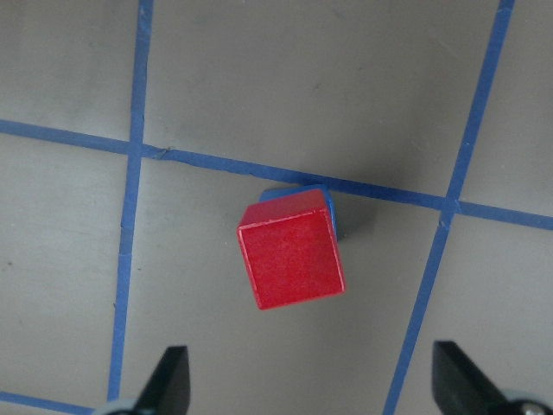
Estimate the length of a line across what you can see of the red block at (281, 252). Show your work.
Actual size: about 4.9 cm
Opposite edges: (245, 261), (336, 239)
Apparent size = sqrt((336 - 245)^2 + (261 - 239)^2) = 94 px
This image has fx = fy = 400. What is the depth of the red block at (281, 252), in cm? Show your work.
Distance = focal length * actual size / apparent size = 400 * 4.9 / 94 = 20.9 cm
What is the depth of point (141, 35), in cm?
27.5
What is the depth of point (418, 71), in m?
0.275
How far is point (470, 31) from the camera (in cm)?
26.7
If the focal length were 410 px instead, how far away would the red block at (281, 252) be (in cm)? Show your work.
Distance = focal length * actual size / apparent size = 410 * 4.9 / 94 = 21.4 cm
